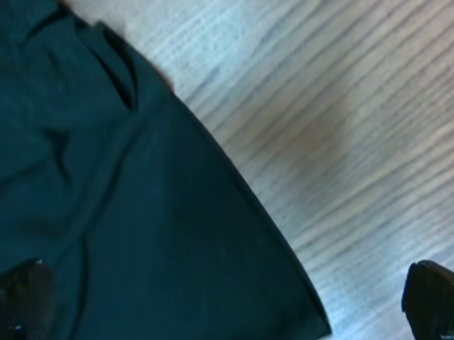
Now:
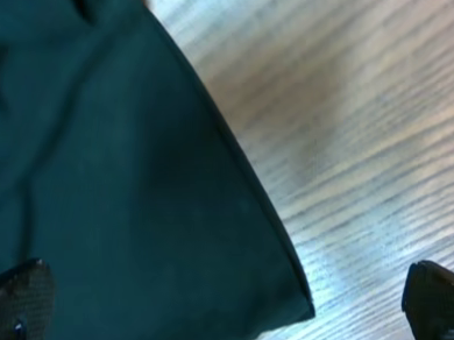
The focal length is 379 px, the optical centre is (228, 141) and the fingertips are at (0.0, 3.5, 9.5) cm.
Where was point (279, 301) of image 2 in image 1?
[299, 321]
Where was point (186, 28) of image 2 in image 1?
[203, 104]
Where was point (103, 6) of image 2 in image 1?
[140, 97]
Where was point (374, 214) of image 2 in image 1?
[371, 239]
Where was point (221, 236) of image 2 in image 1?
[245, 269]
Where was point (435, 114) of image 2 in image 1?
[408, 152]
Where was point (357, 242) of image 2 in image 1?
[360, 265]
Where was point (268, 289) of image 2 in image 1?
[288, 311]
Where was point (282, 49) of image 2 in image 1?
[278, 112]
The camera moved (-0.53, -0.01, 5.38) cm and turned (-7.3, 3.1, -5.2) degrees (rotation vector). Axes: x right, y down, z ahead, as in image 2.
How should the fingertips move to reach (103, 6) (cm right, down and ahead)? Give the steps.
Same point in image 1: (140, 97)
Lens distortion: small
Without the rotation = (140, 97) rotated by (7.3, -3.1, 5.2) degrees = (122, 37)
Shift in y = 37 - 6 = 31 px
Pixels from centre = 37 - 141 = -104 px
Depth = (focal length * move down - pixels from centre * move ahead) / shift = (379 * (-0.01) - (-104) * 5.38) / 31 = (-3.79 - (-559.52)) / 31 = 555.73 / 31 = 17.9 cm
Right of the camera = (x - centre x) * depth / focal length = (103 - 228) * 17.9 / 379 = -5.9 cm
Down from the camera = (y - centre y) * depth / focal length = (6 - 141) * 17.9 / 379 = -6.4 cm
Offset = (right, down, depth) - fingertips = (-5.9, -6.4, 17.9) - (0.0, 3.5, 9.5) = (-5.9, -9.9, 8.4) cm
Would the fingertips close on that exact spot? no
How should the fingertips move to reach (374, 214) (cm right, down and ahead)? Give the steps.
Same point in image 1: (371, 239)
Lens distortion: small
Without the rotation = (371, 239) rotated by (7.3, -3.1, 5.2) degrees = (338, 199)
Shift in x = 338 - 374 = -36 px
Pixels from centre = 338 - 228 = 110 px
Depth = (focal length * move right - pixels from centre * move ahead) / shift = (379 * (-0.53) - 110 * 5.38) / (-36) = (-200.87 - 591.8) / (-36) = -792.67 / (-36) = 22.0 cm
Right of the camera = (x - centre x) * depth / focal length = (374 - 228) * 22.0 / 379 = 8.5 cm
Down from the camera = (y - centre y) * depth / focal length = (214 - 141) * 22.0 / 379 = 4.2 cm
Offset = (right, down, depth) - fingertips = (8.5, 4.2, 22.0) - (0.0, 3.5, 9.5) = (8.5, 0.7, 12.5) cm
Would the fingertips close on that exact spot? no
